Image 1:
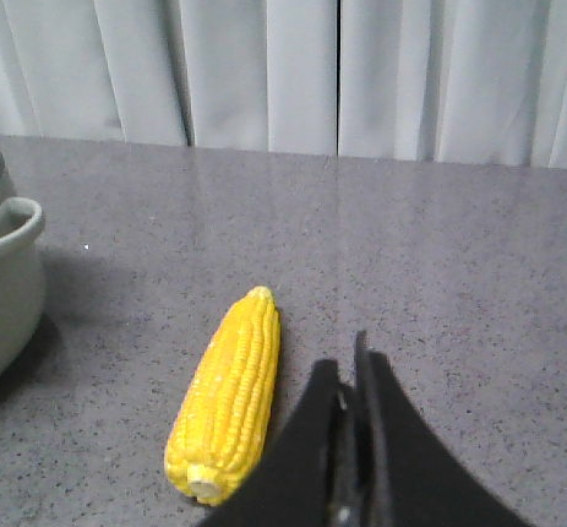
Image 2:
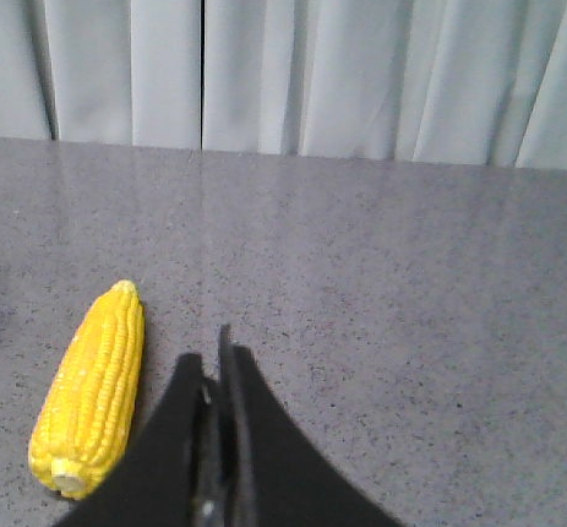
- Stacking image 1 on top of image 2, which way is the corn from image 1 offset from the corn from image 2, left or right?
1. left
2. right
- 2
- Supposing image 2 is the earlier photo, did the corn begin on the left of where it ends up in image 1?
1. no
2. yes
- 2
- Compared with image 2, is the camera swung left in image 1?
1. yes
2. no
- 1
